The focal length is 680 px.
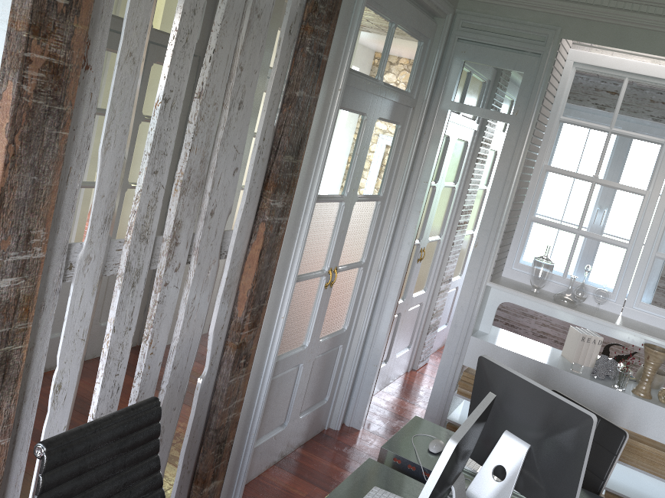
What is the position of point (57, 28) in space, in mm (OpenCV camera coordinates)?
(-661, -530, 1613)

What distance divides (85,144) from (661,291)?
3.38m

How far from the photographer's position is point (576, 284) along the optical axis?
163 inches

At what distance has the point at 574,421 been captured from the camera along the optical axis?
223cm

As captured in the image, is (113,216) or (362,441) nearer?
(113,216)

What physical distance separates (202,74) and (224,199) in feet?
1.66

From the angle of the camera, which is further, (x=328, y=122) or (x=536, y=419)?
(x=328, y=122)

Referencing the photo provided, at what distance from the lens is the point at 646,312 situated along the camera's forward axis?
399 centimetres

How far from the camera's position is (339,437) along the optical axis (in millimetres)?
4306

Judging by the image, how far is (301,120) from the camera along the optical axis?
2783 mm

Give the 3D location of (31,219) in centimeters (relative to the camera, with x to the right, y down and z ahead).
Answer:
(-77, -7, 173)

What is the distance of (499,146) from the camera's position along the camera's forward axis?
627 centimetres

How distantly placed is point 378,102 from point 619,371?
1.99 metres

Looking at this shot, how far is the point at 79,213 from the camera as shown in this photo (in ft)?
16.8

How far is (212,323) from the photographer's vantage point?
277 centimetres

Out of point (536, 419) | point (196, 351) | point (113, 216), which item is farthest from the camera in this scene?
point (196, 351)

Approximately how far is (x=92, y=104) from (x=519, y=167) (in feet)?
8.85

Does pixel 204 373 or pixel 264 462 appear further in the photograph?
pixel 264 462

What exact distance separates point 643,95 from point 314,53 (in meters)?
2.24

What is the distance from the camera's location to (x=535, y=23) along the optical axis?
3800mm

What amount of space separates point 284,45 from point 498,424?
162 centimetres

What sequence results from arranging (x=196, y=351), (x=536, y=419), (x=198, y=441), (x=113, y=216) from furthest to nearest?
1. (x=198, y=441)
2. (x=196, y=351)
3. (x=536, y=419)
4. (x=113, y=216)

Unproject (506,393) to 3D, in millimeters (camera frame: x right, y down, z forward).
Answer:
(620, 514, 2431)
